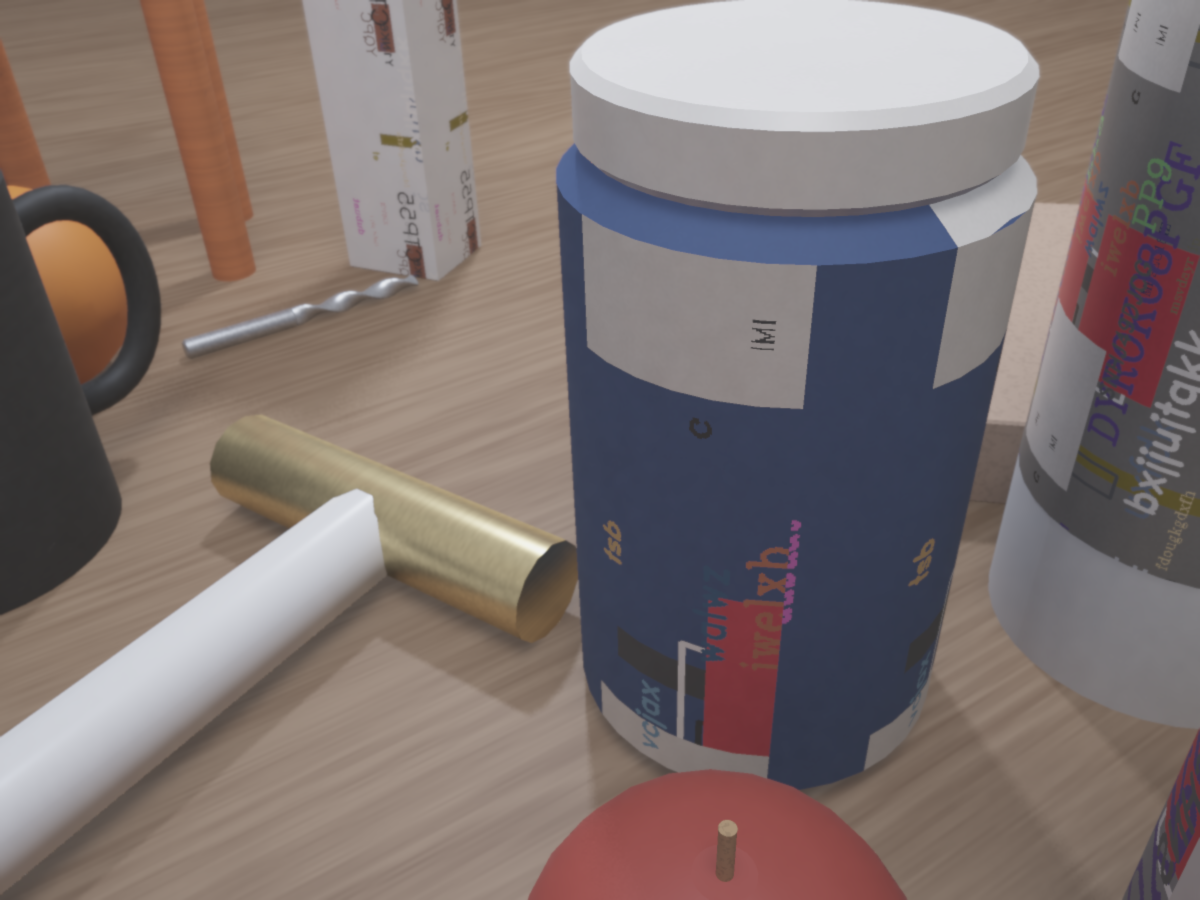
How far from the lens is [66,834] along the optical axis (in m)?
0.207

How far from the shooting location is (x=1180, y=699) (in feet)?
0.747

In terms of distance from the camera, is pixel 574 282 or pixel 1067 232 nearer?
pixel 574 282

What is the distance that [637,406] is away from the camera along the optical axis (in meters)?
0.173

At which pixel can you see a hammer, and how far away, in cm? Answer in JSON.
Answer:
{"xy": [267, 619], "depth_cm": 24.0}

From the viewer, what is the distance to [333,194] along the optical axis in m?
0.518

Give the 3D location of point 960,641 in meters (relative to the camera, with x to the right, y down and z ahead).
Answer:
(0.089, 0.047, 0.256)

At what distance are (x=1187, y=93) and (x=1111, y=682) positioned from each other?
128 mm

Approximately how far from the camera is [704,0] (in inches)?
33.74

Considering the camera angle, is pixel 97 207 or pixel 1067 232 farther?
pixel 1067 232

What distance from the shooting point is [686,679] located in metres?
0.202

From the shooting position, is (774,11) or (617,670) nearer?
(774,11)

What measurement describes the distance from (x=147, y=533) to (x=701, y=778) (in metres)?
0.204

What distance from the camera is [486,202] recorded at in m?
0.504

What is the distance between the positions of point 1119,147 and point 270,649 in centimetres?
20.7

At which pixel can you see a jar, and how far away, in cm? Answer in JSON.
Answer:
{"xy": [782, 363], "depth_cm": 15.7}

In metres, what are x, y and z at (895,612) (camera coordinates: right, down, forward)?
(0.055, 0.030, 0.193)

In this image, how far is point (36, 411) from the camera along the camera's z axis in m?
0.265

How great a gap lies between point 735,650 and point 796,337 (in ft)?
0.218
